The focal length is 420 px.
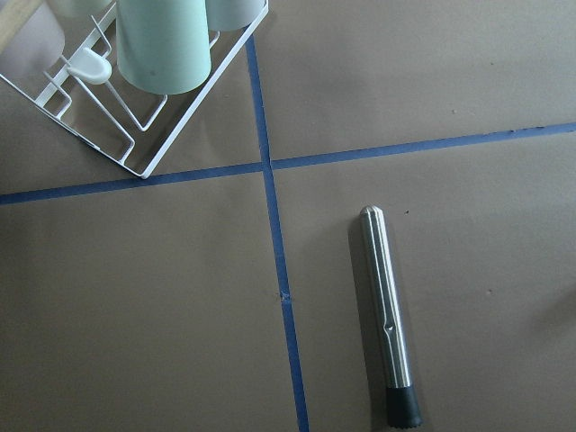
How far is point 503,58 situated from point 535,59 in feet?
0.12

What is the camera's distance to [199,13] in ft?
1.00

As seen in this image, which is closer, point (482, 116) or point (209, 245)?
point (209, 245)

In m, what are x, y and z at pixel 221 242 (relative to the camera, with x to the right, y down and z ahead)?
(-0.066, 0.024, 0.417)

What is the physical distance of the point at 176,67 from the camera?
0.32 m

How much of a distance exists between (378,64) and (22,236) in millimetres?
403

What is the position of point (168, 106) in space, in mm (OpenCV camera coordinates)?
(-123, -115, 430)

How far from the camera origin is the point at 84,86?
0.30 metres

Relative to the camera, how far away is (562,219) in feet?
1.44

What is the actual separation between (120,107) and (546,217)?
0.46 m

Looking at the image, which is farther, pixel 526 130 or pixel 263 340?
pixel 526 130

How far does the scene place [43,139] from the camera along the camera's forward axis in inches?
16.56

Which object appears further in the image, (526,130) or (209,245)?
(526,130)

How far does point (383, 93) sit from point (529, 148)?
0.17 metres

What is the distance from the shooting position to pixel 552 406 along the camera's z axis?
1.353ft

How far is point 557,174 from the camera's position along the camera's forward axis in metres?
0.44

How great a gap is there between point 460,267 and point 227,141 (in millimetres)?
271

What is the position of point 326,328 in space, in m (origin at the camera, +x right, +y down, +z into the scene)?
(0.037, 0.108, 0.411)

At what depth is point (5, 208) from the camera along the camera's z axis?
1.347 feet

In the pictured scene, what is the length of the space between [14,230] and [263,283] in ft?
0.81

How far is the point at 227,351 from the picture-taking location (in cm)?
40.4
